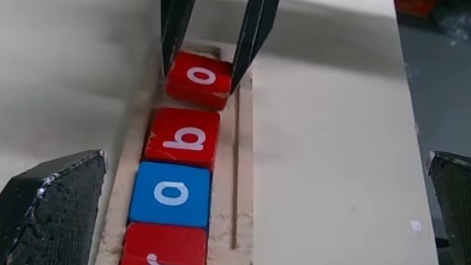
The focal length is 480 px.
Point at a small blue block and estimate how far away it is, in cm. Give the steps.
Pixel: (172, 194)
Opposite edges: (133, 190), (209, 199)
Apparent size = √((209 − 133)² + (199 − 190)²) = 77 px
Real size ≈ 3.2 cm
Depth = focal length × real size ÷ apparent size = 480 × 3.2 ÷ 77 = 19.9 cm
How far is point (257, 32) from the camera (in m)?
0.238
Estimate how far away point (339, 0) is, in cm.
35.4
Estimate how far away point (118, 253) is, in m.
0.180
